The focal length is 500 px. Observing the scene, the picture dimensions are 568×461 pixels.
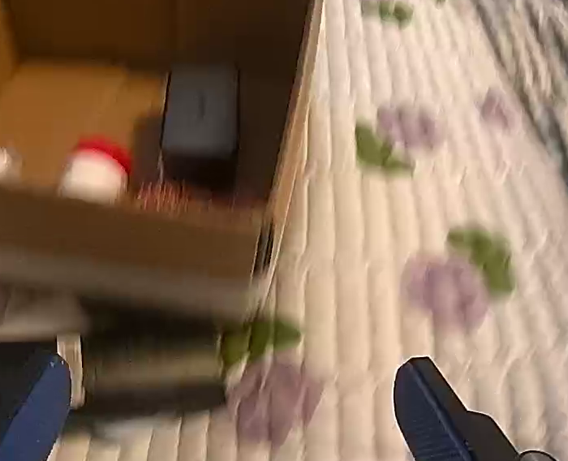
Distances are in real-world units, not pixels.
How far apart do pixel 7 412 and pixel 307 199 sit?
0.213 meters

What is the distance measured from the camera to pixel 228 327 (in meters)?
0.231

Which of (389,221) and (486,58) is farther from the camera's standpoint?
(486,58)

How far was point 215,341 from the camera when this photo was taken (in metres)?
0.215

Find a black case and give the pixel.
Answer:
(200, 118)

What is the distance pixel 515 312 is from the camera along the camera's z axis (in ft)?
0.727

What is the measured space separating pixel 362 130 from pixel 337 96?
0.034 m

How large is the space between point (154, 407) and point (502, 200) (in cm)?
21.7

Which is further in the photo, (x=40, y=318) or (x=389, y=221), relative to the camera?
(x=389, y=221)

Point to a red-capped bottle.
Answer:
[95,165]

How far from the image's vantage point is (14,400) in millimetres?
81

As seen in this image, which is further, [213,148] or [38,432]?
[213,148]

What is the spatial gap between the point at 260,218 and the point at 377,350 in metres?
0.102

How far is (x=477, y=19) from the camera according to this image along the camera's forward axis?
0.391 meters

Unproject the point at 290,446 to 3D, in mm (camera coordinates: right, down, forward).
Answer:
(4, 92, 199)

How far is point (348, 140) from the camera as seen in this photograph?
30.1cm

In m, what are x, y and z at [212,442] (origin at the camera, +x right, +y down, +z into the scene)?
(-0.030, 0.094, 0.207)

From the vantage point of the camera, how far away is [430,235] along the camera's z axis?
10.21 inches

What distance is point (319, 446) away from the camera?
198 millimetres
